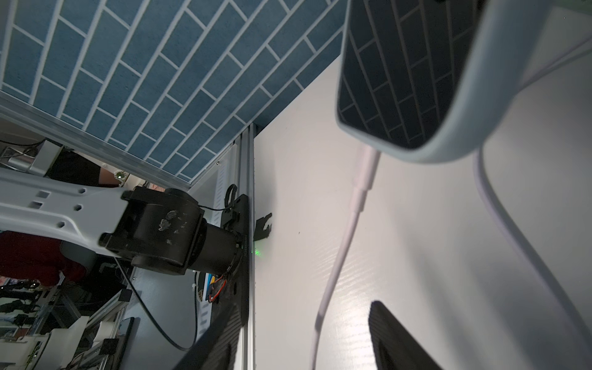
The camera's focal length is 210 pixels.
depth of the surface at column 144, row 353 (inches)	15.1
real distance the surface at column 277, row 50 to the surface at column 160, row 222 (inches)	13.7
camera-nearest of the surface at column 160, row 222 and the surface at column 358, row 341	surface at column 358, row 341
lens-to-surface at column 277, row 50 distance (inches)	15.6
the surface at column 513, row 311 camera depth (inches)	4.8
